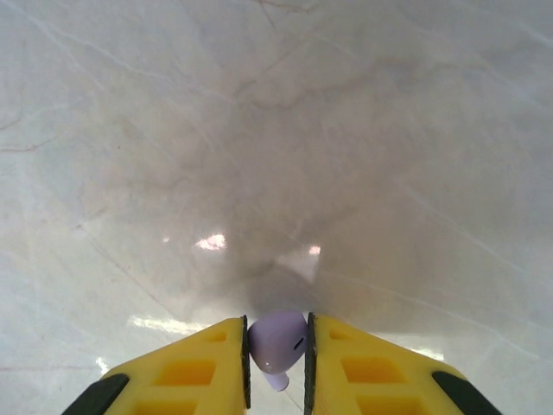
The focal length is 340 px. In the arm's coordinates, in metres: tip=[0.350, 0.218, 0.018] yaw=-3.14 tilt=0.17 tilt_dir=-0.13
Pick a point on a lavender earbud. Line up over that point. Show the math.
Lavender earbud: at (277, 339)
Where the gripper would land: (277, 336)
Error right in the picture ≈ 0.001 m
Error up in the picture ≈ 0.005 m
Picture right, in the arm's axes = (cos(yaw), sin(yaw)) = (cos(-3.14), sin(-3.14)) = (-1.000, -0.002)
Picture up, in the arm's axes = (-sin(yaw), cos(yaw)) = (0.002, -1.000)
Move = error right × picture right + error up × picture up = 0.001 × (-1.000, -0.002) + 0.005 × (0.002, -1.000) = (-0.001, -0.005) m
New position = tip + move = (0.350, 0.218) + (-0.001, -0.005) = (0.349, 0.213) m
Distance to move = √((-0.001)² + (-0.005)²) = 0.005 m
Lined up before the move (within 0.02 m)? 0.005 < 0.02, so yes
